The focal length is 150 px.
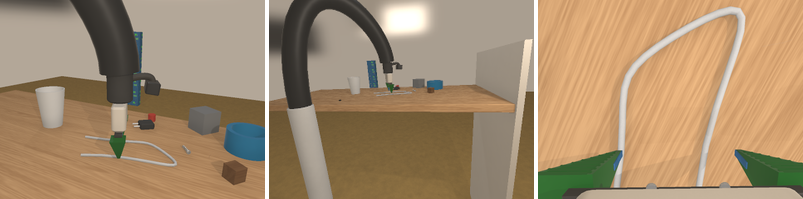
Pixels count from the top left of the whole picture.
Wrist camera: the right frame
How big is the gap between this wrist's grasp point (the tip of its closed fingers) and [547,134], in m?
0.113

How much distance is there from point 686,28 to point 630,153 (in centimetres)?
11.5

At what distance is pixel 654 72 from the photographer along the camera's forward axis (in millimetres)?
128

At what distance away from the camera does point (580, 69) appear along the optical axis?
0.125m

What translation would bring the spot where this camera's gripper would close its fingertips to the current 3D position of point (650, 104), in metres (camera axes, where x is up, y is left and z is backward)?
(0.038, 0.024, -0.007)

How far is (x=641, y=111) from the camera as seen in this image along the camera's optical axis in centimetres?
13.2

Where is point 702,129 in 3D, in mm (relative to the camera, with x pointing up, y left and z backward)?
(-26, -28, -136)

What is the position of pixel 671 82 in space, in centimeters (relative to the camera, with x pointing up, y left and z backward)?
(1.4, -0.1, -12.9)

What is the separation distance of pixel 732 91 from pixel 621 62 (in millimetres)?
96

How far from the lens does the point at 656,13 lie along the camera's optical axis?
0.121 meters

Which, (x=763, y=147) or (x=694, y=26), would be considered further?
(x=763, y=147)

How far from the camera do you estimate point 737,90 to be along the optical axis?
0.435ft

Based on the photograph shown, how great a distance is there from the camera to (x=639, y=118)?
0.133 metres

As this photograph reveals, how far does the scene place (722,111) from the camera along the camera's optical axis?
13.5cm

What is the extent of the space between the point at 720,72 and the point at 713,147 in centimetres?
6.6

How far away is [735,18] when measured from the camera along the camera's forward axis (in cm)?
12.4

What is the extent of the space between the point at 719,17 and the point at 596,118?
0.130 meters

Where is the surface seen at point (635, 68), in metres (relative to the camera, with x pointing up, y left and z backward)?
(0.024, 0.028, -0.121)

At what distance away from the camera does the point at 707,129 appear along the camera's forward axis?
13.2cm

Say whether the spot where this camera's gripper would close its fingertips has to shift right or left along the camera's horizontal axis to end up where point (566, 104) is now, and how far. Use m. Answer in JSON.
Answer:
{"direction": "left", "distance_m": 0.094}

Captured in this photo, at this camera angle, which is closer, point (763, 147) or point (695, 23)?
point (695, 23)

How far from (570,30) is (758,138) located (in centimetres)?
18.3

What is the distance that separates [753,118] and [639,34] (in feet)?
0.394
